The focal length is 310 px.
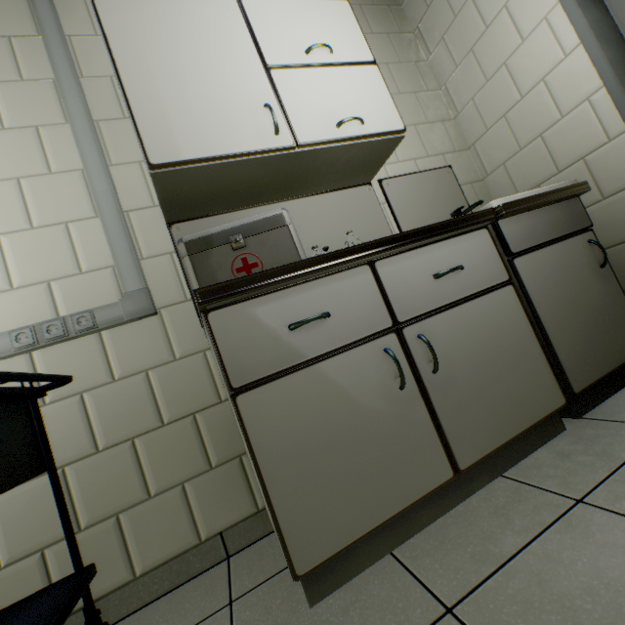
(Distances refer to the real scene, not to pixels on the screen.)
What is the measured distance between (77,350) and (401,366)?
1.32 m

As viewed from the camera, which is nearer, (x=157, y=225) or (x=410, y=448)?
(x=410, y=448)

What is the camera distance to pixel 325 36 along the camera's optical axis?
5.01ft

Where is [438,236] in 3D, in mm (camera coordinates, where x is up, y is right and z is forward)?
(289, 482, 1191)

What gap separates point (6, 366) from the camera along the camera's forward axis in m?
1.23

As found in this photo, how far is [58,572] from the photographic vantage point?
115 centimetres

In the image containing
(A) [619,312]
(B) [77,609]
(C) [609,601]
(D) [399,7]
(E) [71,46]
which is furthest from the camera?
(D) [399,7]

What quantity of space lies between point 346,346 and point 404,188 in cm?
139

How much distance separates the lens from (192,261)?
1139mm

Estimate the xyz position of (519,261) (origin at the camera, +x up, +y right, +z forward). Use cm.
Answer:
(22, 90, 136)

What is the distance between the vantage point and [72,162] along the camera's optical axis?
4.82 ft

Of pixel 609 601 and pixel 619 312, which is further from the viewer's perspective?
pixel 619 312

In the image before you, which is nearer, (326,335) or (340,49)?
(326,335)

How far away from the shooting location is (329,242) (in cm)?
176

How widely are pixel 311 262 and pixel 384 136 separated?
36.9 inches

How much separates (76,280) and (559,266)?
7.08 feet

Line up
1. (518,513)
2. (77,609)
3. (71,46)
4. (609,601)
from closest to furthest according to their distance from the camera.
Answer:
1. (609,601)
2. (518,513)
3. (77,609)
4. (71,46)

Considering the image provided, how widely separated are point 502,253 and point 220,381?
54.5 inches

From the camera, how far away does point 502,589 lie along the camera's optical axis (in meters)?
0.73

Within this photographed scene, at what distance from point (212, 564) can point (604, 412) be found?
173 cm

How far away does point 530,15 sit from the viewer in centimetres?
170

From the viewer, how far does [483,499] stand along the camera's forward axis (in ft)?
3.45

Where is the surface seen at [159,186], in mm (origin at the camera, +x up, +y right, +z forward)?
(507, -613, 1254)
